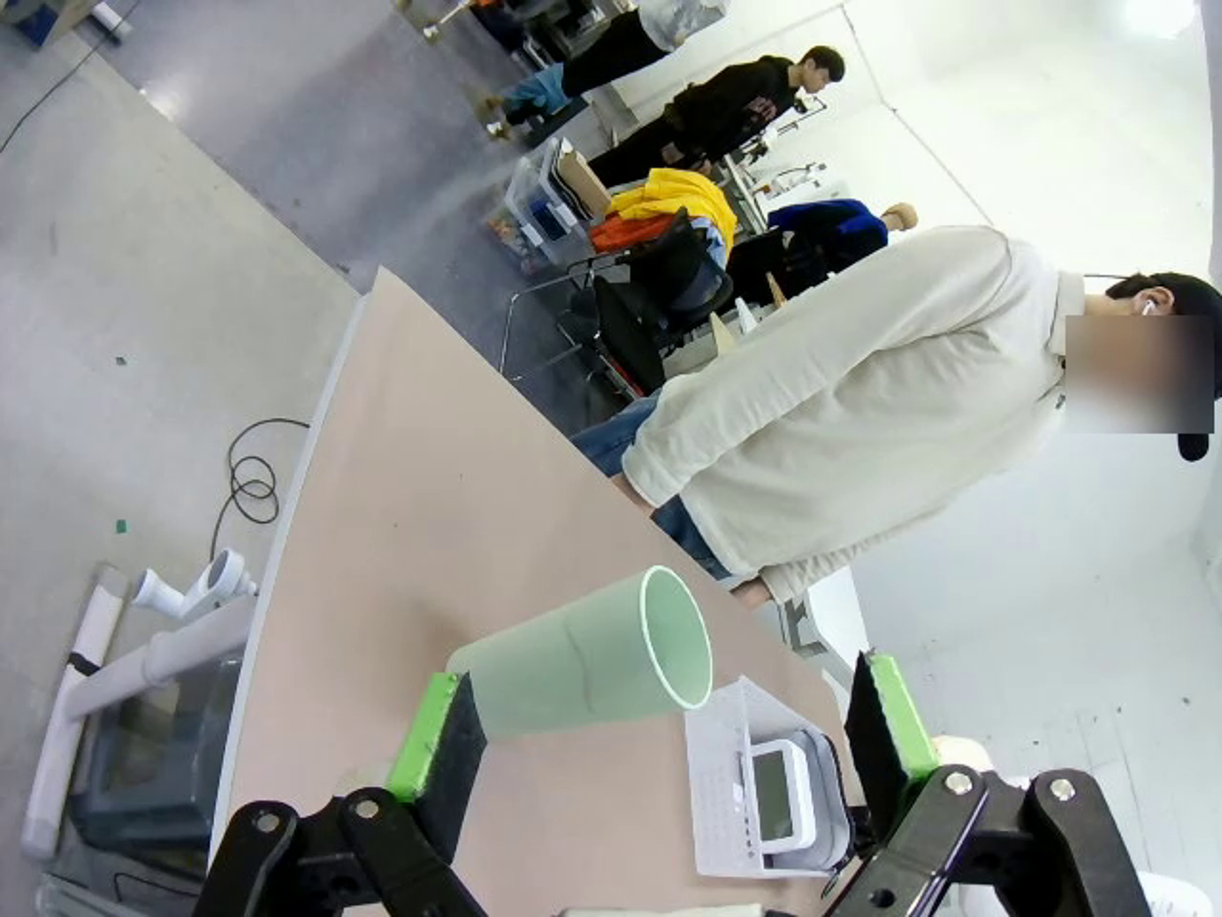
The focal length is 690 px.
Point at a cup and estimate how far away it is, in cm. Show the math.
Location: (583, 660)
Endpoints: (560, 607), (608, 721)
Apparent size = √((608 − 560)² + (721 − 607)²) = 124 px
Physical size ≈ 7.5 cm
Distance = focal length × physical size / apparent size = 690 × 7.5 / 124 = 41.7 cm
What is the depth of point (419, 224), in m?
2.242
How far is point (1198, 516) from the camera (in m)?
2.826
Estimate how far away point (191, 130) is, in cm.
140.0
